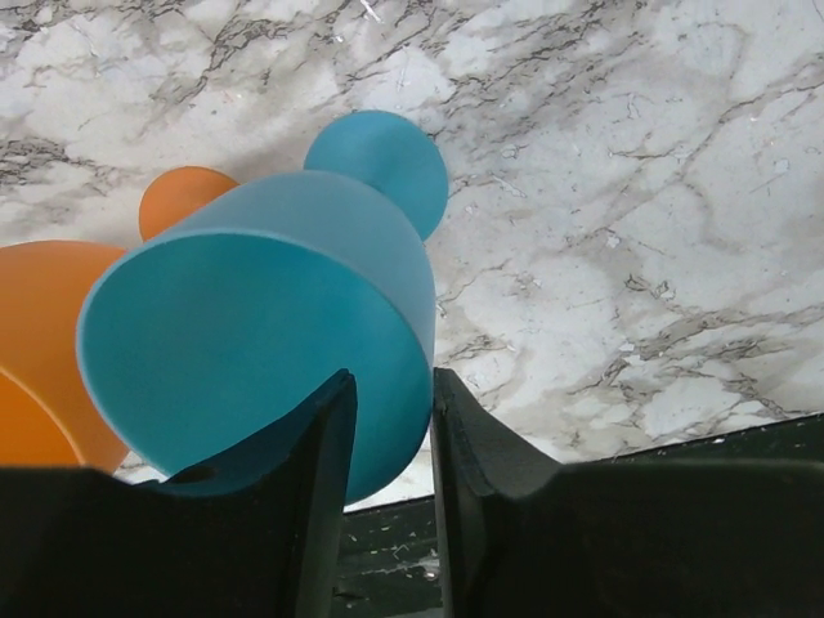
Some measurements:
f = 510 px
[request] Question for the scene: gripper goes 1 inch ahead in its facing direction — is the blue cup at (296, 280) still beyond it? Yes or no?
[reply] yes
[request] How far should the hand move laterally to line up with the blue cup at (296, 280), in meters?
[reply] 0.038 meters left
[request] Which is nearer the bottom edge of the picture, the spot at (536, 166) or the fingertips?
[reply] the fingertips
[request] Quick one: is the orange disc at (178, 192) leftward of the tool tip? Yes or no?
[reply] yes
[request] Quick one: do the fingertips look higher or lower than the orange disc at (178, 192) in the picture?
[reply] lower
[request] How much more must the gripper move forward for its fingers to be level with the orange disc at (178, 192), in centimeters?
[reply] 13.9 centimeters
